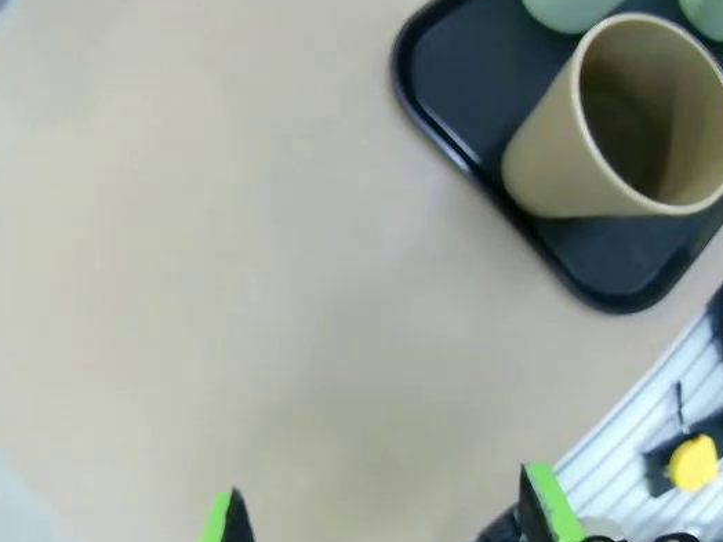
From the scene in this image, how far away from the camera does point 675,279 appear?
0.315 m

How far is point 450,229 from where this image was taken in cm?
32.5

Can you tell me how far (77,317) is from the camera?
0.331 m

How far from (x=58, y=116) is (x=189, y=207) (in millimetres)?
138

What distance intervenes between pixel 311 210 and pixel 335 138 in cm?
5.1

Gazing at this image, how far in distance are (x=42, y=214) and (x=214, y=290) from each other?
0.510ft

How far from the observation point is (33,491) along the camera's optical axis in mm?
338

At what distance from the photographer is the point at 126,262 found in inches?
12.92

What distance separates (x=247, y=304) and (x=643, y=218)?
11.16 inches

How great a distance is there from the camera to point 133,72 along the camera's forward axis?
0.320 meters

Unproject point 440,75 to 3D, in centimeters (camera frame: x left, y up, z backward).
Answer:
(-5.2, 13.2, -31.4)

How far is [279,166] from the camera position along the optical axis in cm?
32.4

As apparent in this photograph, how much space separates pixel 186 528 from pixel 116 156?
0.287 metres

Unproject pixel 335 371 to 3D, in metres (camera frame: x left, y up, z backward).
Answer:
(0.017, -0.068, -0.332)

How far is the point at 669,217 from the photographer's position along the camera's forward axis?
314 mm

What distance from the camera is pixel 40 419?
335 millimetres

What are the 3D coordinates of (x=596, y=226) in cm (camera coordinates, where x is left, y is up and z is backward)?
(-16.0, 3.3, -31.5)

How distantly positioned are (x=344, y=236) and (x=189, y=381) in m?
0.149
